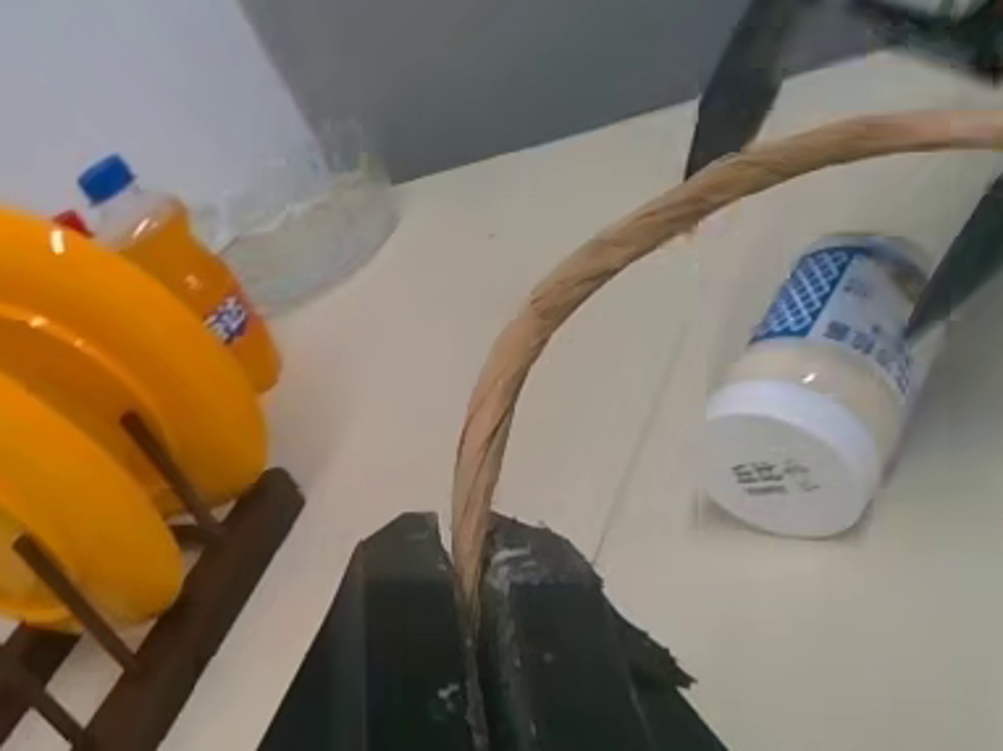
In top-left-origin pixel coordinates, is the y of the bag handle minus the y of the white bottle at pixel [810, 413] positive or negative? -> negative
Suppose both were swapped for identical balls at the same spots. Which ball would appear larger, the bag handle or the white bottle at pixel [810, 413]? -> the bag handle
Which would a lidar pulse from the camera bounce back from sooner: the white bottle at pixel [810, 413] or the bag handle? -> the bag handle
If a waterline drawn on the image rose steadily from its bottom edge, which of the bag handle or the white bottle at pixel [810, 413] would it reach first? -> the white bottle
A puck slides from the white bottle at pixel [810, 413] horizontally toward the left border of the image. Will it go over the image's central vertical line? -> yes
